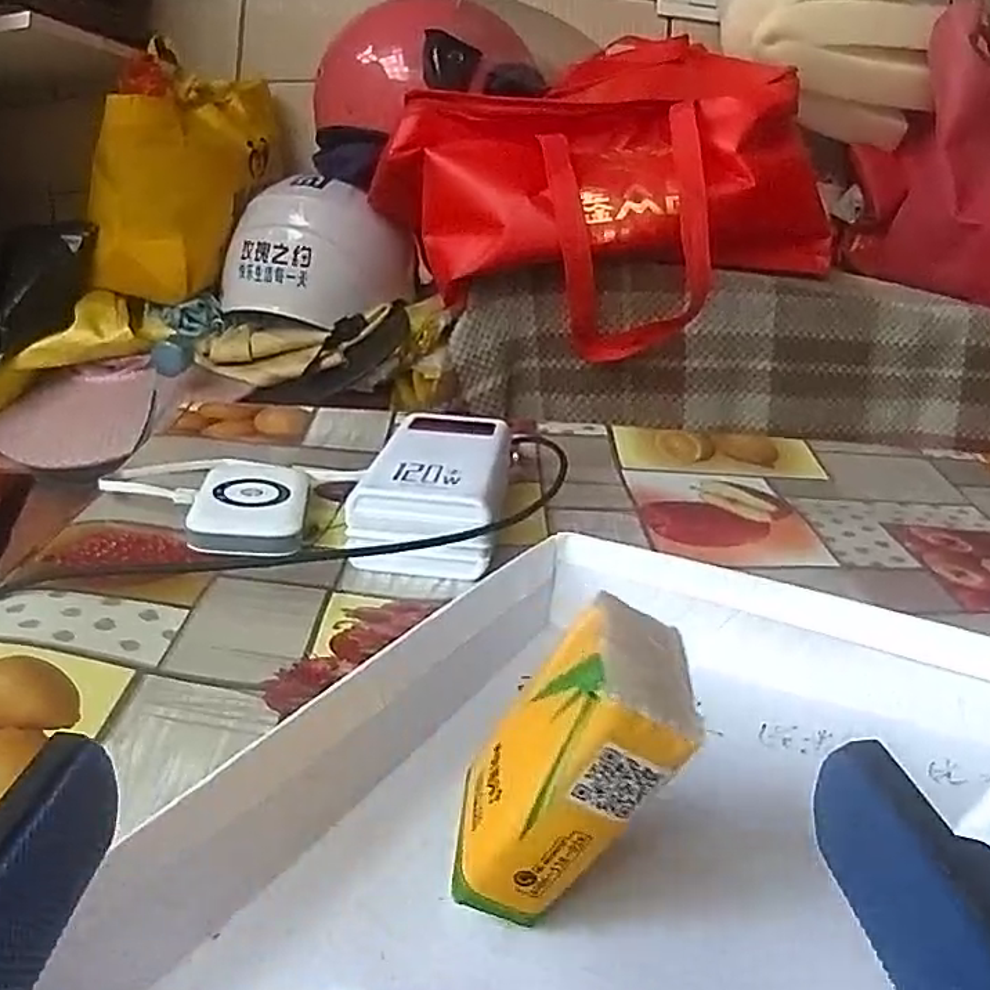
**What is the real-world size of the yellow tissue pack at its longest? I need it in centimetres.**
roughly 8.8 cm

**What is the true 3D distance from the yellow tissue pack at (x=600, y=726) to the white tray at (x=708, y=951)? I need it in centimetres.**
roughly 8.0 cm

